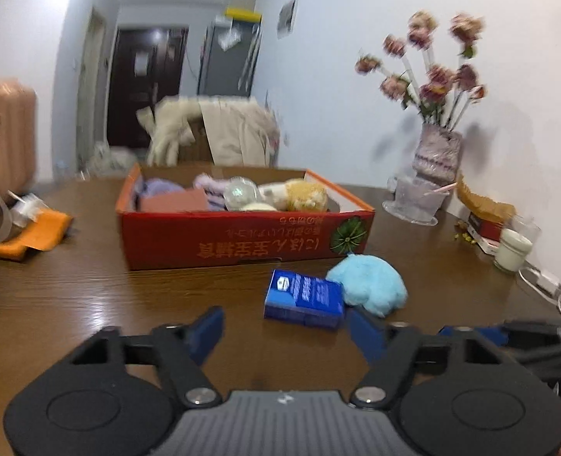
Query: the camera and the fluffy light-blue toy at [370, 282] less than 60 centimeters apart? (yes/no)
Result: yes
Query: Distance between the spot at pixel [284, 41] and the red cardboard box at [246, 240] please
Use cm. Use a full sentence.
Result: The spot at pixel [284, 41] and the red cardboard box at [246, 240] sit about 226.2 centimeters from each other.
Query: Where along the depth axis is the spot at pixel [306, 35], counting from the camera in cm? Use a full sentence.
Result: The depth of the spot at pixel [306, 35] is 164.4 centimeters.
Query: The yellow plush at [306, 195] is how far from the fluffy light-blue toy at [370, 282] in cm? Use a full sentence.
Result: distance from the fluffy light-blue toy at [370, 282] to the yellow plush at [306, 195] is roughly 21.4 centimeters
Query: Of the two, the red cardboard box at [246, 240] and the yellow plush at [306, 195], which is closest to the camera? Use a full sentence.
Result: Checking the red cardboard box at [246, 240] against the yellow plush at [306, 195], the one with less depth is the red cardboard box.
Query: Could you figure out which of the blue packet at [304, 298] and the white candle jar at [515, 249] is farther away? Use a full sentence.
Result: Between the blue packet at [304, 298] and the white candle jar at [515, 249], the one lying at greater depth is the white candle jar.
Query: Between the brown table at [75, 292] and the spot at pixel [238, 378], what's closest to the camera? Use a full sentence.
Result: Comparing the brown table at [75, 292] and the spot at pixel [238, 378], the smaller distance from the camera belongs to the spot at pixel [238, 378].
